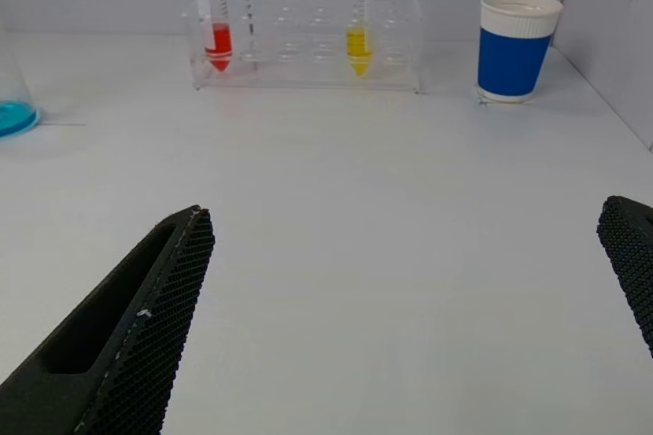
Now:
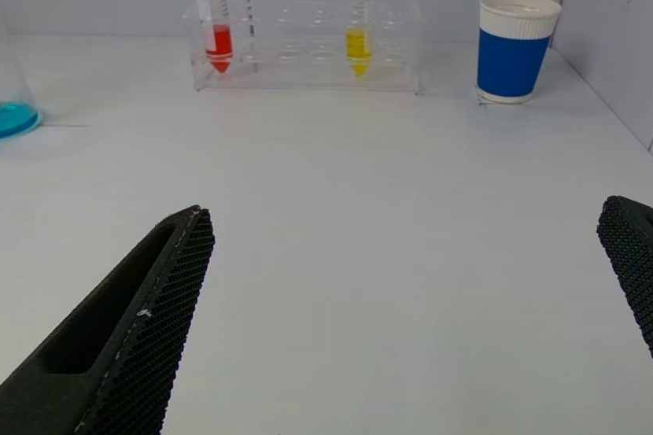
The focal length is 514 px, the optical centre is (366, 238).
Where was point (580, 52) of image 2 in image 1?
[581, 50]
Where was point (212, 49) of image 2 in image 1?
[211, 48]
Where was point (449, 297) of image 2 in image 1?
[450, 298]
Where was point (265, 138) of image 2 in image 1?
[265, 137]
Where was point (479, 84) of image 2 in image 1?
[480, 83]
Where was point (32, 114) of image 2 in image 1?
[31, 113]
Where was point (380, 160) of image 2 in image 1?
[380, 160]
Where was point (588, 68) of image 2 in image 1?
[589, 66]
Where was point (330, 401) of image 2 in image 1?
[330, 403]
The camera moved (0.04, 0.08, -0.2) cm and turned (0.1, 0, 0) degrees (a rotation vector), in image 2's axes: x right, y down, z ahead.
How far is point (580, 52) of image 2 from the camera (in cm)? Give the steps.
Same point in image 1: (581, 50)
Lens distortion: small
With the camera's turn undone = (581, 50) rotated by (-0.1, 0, 0) degrees = (581, 51)
Disparity in x = 581 − 580 = 1 px, too small to triangulate
Estimated depth ≈ 60.4 cm
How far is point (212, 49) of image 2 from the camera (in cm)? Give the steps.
Same point in image 1: (211, 48)
Lens distortion: small
With the camera's turn undone = (211, 48) rotated by (-0.1, 0, 0) degrees = (211, 49)
Disparity in x = 211 − 212 = -1 px, too small to triangulate
Estimated depth ≈ 52.4 cm
